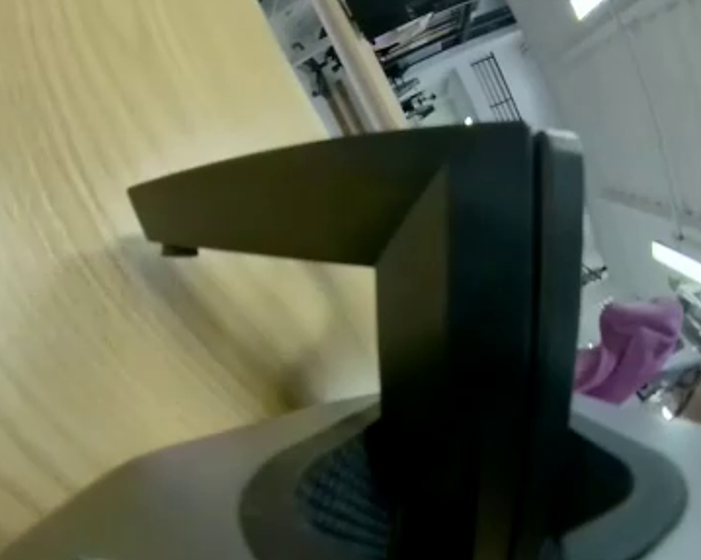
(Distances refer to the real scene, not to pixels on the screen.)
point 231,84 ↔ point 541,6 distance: 3827 millimetres
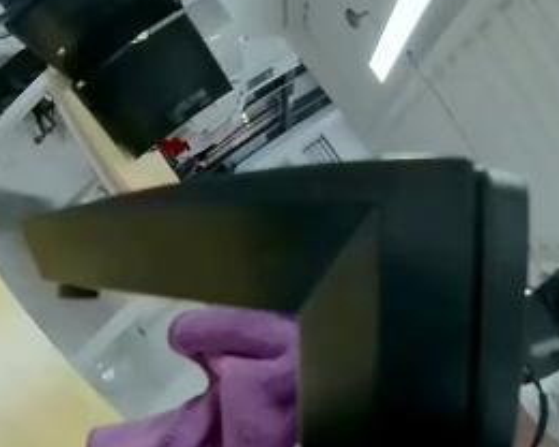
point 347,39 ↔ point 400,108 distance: 975 millimetres
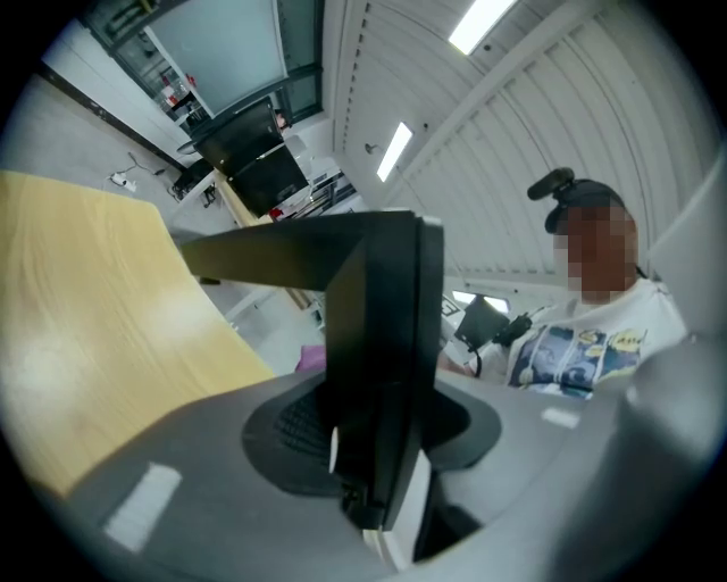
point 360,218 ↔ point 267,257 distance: 43 millimetres
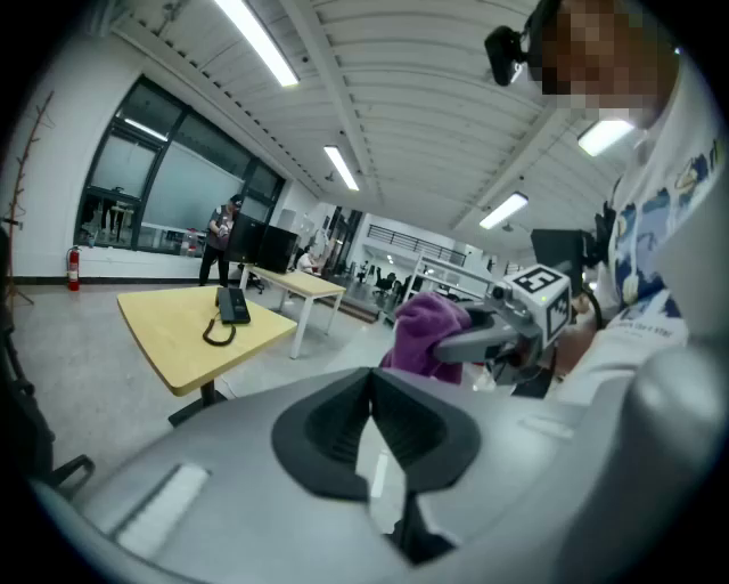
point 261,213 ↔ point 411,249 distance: 3993 millimetres
